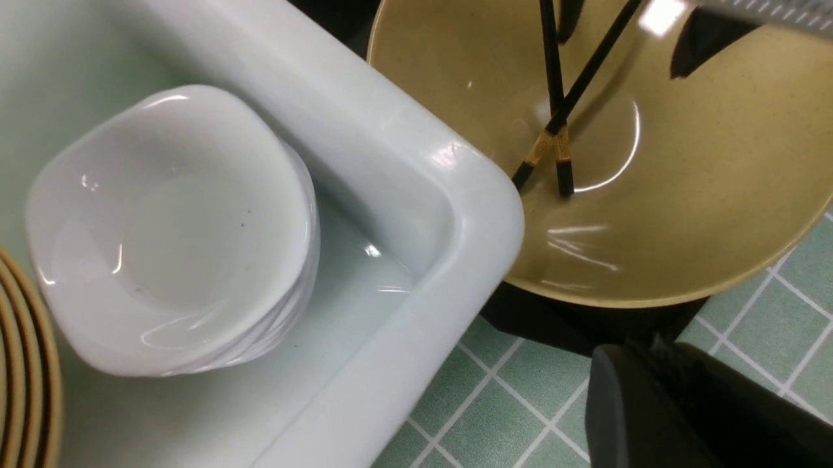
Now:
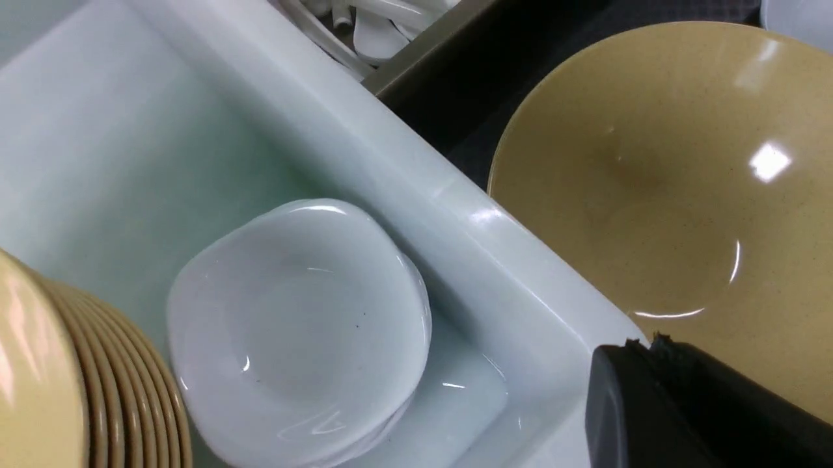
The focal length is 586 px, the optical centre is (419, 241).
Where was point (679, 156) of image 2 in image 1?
[578, 33]
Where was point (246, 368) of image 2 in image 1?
[122, 273]
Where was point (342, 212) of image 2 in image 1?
[210, 98]
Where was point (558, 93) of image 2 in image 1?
out of view
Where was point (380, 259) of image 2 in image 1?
[256, 148]
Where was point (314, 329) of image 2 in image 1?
[195, 229]
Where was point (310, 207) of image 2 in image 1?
[176, 96]
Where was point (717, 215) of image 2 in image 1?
[620, 93]
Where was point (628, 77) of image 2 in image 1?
out of view
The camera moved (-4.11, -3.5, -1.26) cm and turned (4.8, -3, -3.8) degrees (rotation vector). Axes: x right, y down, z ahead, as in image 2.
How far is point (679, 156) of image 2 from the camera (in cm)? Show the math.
In image 1: (578, 33)
Lens distortion: small
Corrected for the turn = (578, 33) rotated by (-4.8, 3, 3.8) degrees = (619, 96)
Disparity in x = 619 - 679 = -60 px
Pixels from centre = 619 - 419 = 200 px
Depth = (focal length * move right - pixels from centre * move ahead) / disparity = (586 * (-4.11) - 200 * (-1.26)) / (-60) = (-2408.46 - (-252)) / (-60) = -2156.46 / (-60) = 35.9 cm
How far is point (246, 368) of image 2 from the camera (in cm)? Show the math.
In image 1: (122, 273)
Lens distortion: small
Corrected for the turn = (122, 273) rotated by (-4.8, 3, 3.8) degrees = (155, 303)
Disparity in x = 155 - 246 = -91 px
Pixels from centre = 155 - 419 = -264 px
Depth = (focal length * move right - pixels from centre * move ahead) / disparity = (586 * (-4.11) - (-264) * (-1.26)) / (-91) = (-2408.46 - 332.64) / (-91) = -2741.1 / (-91) = 30.1 cm
